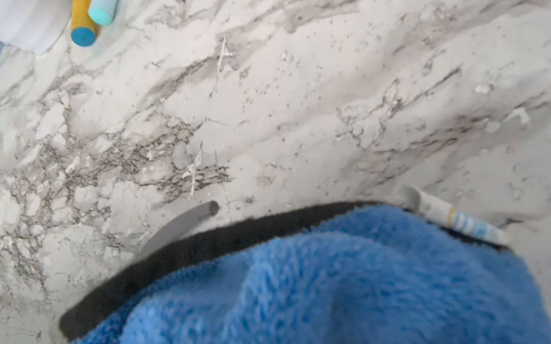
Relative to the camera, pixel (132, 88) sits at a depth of 0.360 m.
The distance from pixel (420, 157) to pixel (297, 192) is 0.064 m.
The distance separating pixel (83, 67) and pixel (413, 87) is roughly 0.361 m.
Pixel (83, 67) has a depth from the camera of 0.430 m.
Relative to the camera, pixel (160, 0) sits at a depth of 0.387 m.
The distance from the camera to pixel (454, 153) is 0.192 m.
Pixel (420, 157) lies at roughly 0.199 m from the camera.
